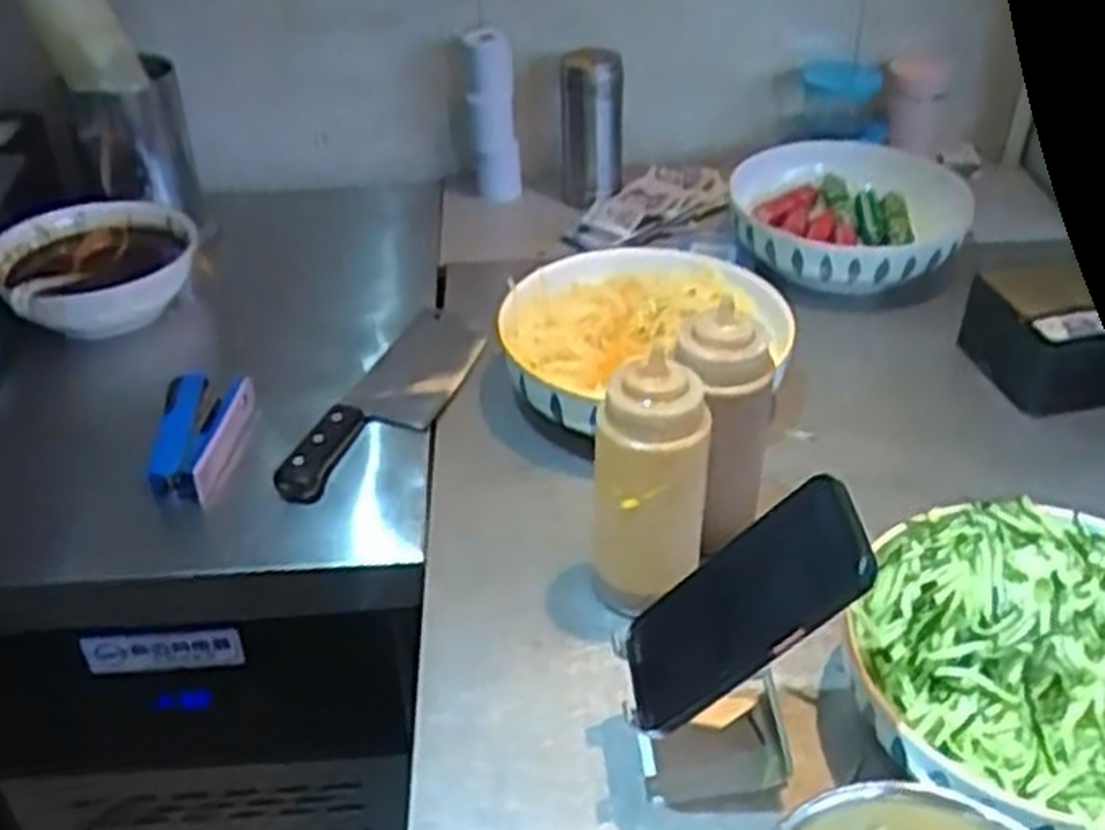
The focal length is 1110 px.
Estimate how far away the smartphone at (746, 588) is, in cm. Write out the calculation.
Edge pixels: (628, 712), (865, 529)
Physical size across the view ≈ 14.9 cm
Size in the image = √((865 - 628)² + (712 - 529)²) = 299 px
Distance from the camera = focal length · physical size / size in the image = 1110 · 14.9 / 299 = 55.3 cm
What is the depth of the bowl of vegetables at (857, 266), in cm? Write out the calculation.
Edge pixels: (731, 207), (972, 225)
Physical size across the view ≈ 23.8 cm
Size in the image = √((972 - 731)² + (225 - 207)²) = 242 px
Distance from the camera = focal length · physical size / size in the image = 1110 · 23.8 / 242 = 109.2 cm
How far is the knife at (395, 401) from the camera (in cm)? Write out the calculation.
Edge pixels: (466, 323), (296, 503)
Physical size across the view ≈ 19.8 cm
Size in the image = √((466 - 296)² + (503 - 323)²) = 248 px
Distance from the camera = focal length · physical size / size in the image = 1110 · 19.8 / 248 = 88.6 cm
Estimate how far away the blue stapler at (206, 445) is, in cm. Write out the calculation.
Edge pixels: (236, 378), (200, 504)
Physical size across the view ≈ 9.8 cm
Size in the image = √((236 - 200)² + (504 - 378)²) = 131 px
Distance from the camera = focal length · physical size / size in the image = 1110 · 9.8 / 131 = 83.0 cm
